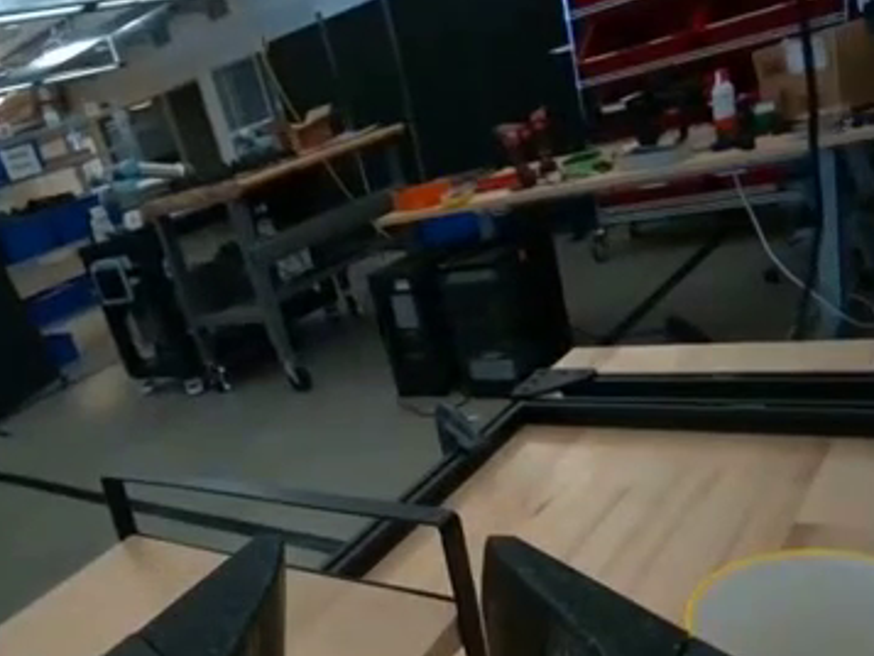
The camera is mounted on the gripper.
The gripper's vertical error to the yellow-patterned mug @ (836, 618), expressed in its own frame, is four inches down.
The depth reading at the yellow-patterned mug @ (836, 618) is twelve inches.
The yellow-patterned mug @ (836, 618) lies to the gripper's right.
